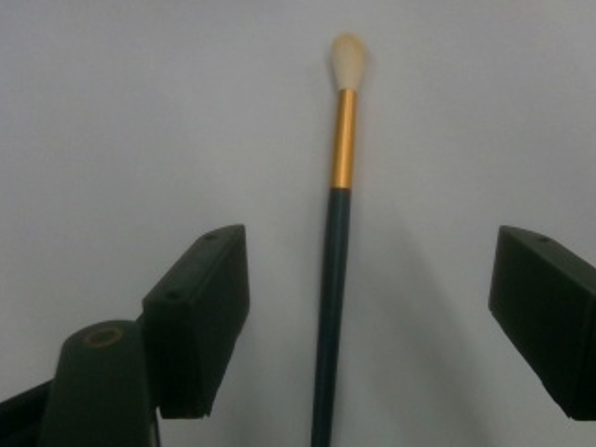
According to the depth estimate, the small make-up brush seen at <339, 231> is 0.131 m from the camera.
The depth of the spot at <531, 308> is 0.080 m.
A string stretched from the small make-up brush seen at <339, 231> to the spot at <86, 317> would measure 0.087 m.
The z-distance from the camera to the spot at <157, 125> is 0.146 m.
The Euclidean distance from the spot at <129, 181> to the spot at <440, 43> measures 0.122 m.
